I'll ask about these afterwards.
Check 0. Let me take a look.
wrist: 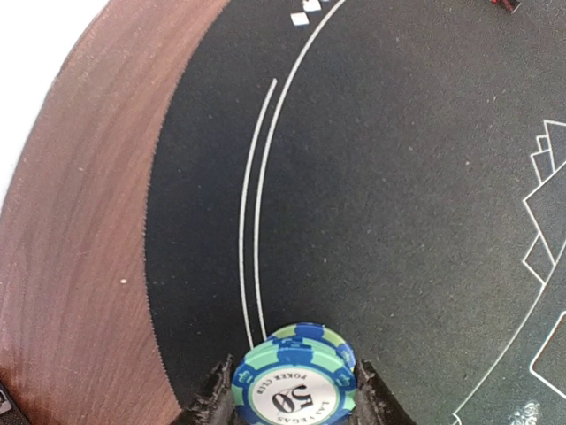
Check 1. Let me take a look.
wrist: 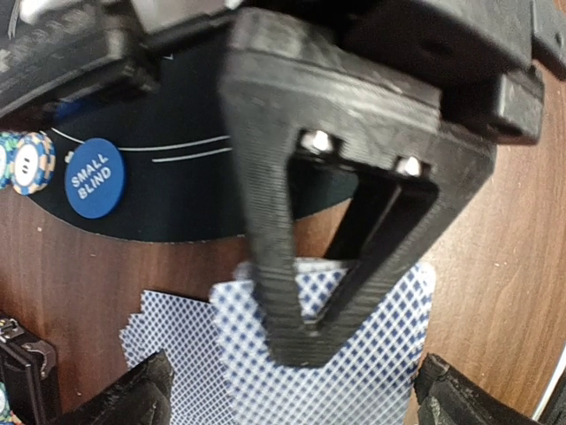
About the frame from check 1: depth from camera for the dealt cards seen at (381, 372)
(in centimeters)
8.6 centimeters

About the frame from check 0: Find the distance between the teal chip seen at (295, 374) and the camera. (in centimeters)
7.9 centimeters

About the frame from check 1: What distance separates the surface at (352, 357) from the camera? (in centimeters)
8.5 centimeters

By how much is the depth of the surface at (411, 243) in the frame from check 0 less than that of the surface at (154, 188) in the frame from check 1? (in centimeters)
4.7 centimeters

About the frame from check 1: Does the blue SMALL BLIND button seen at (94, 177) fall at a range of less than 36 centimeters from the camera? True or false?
true

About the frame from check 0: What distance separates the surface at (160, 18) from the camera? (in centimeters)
13.1 centimeters

